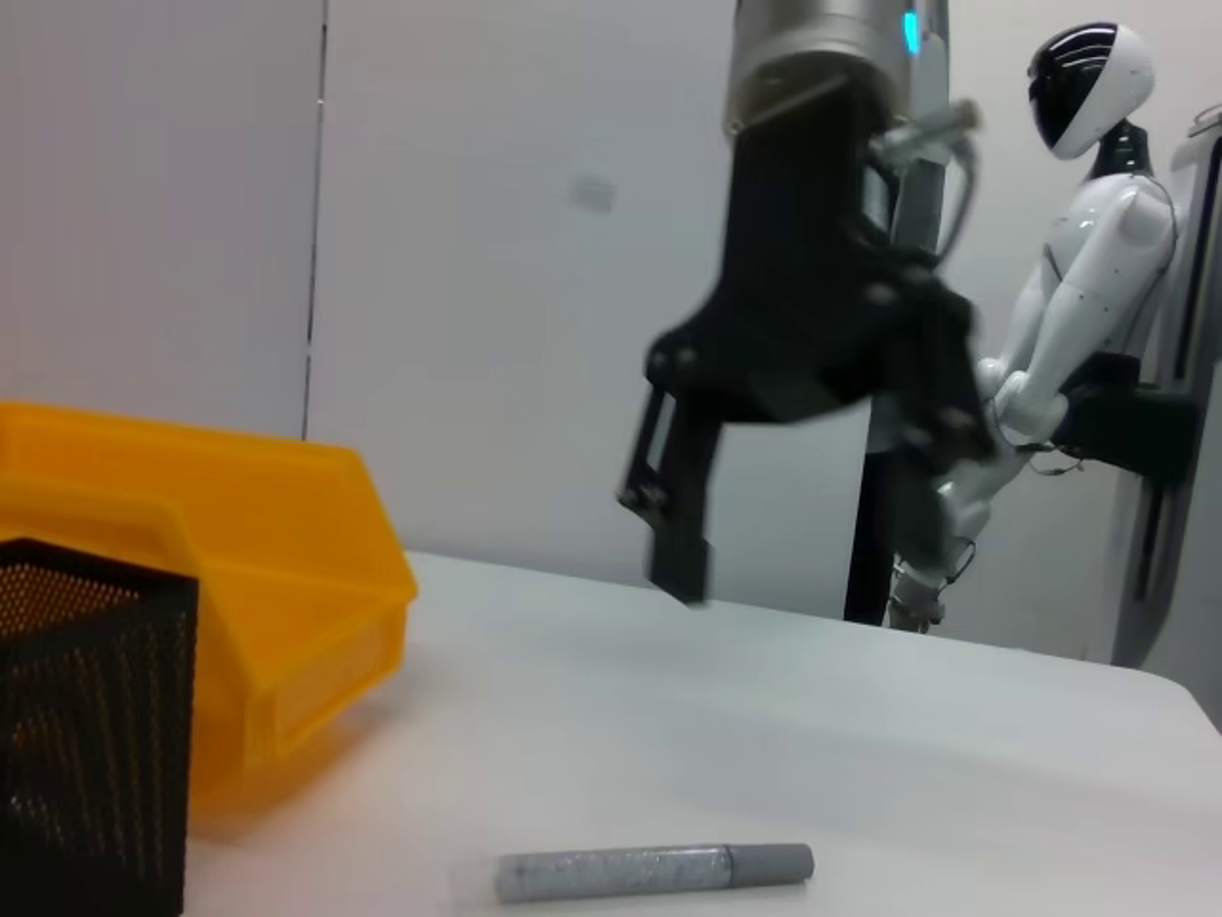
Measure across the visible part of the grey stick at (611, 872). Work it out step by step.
True span ≈ 11.6 cm
Opposite edges: (496, 880), (812, 859)
Apparent span = √((812 - 496)² + (880 - 859)²) = 317 px
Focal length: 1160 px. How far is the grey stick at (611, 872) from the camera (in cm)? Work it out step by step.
Distance from the camera = focal length · true span / apparent span = 1160 · 11.6 / 317 = 42.4 cm
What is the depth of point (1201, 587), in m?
1.810
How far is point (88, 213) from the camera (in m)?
0.612
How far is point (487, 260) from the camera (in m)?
0.809
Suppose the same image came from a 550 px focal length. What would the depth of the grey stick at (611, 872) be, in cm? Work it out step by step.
Distance from the camera = focal length · true span / apparent span = 550 · 11.6 / 317 = 20.1 cm
